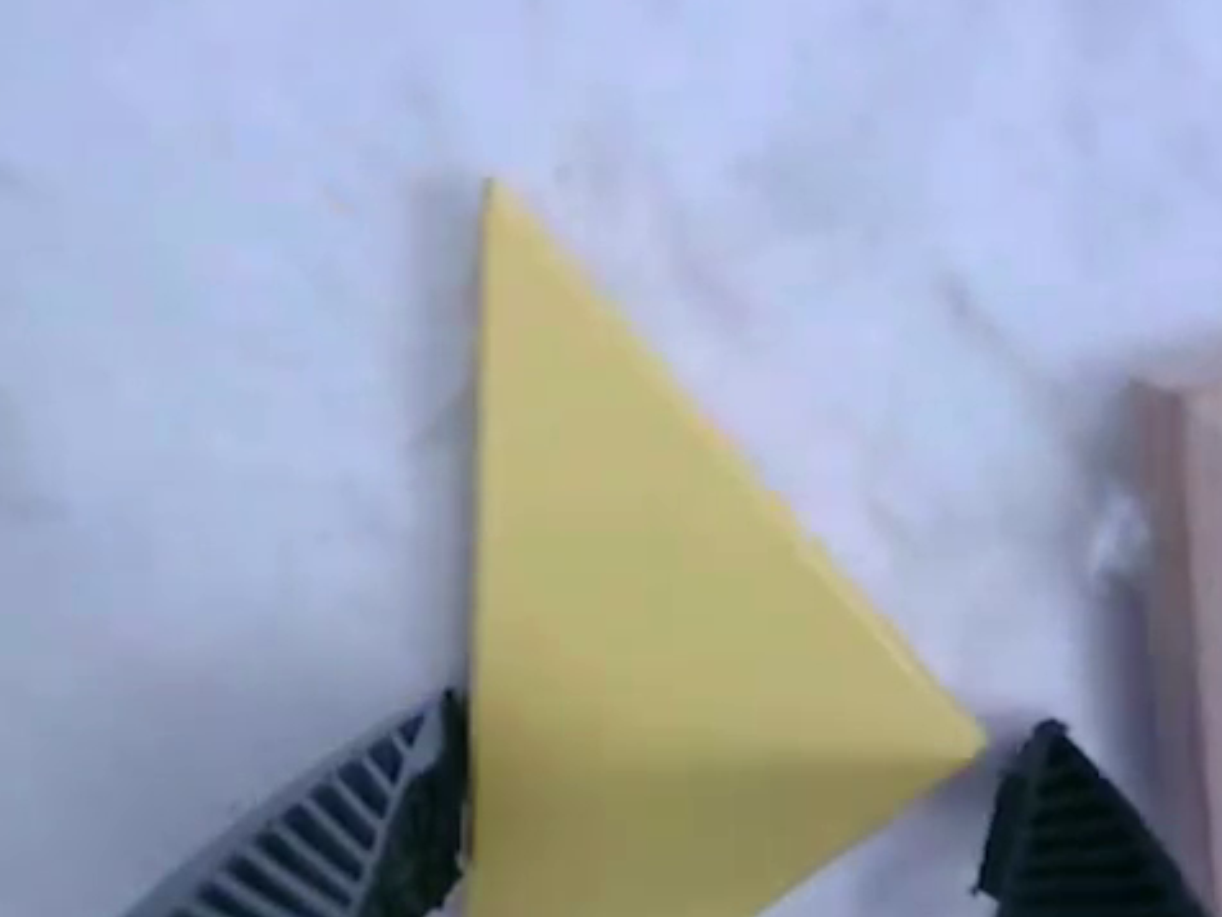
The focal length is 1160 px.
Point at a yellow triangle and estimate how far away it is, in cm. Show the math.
Position in the image: (704, 717)
Edges: (472, 648), (911, 660)
Apparent size = sqrt((911 - 472)^2 + (660 - 648)^2) = 439 px
True size ≈ 4.2 cm
Distance = focal length * true size / apparent size = 1160 * 4.2 / 439 = 11.1 cm
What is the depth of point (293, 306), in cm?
10.4
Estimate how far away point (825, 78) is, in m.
0.098
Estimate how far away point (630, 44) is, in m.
0.097
